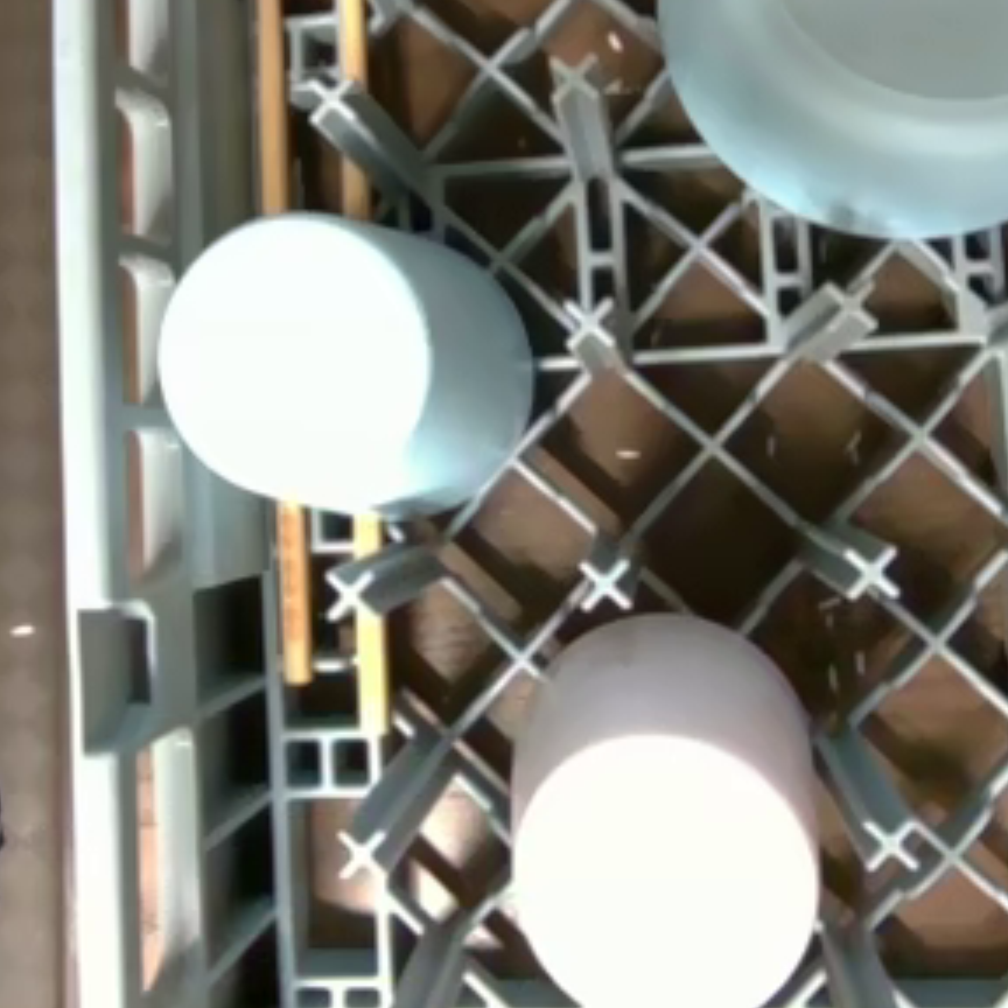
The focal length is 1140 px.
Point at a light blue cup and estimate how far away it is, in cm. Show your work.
Pixel: (344, 365)
Edge pixels: (315, 509), (378, 225)
Apparent span = sqrt((378 - 315)^2 + (509 - 225)^2) = 291 px
Physical span ≈ 5.9 cm
Distance from the camera = focal length * physical span / apparent span = 1140 * 5.9 / 291 = 23.1 cm
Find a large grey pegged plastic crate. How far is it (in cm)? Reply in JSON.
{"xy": [99, 463], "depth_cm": 23.8}
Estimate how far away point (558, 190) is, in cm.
31.8
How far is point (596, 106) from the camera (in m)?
0.250
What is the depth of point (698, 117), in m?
0.272
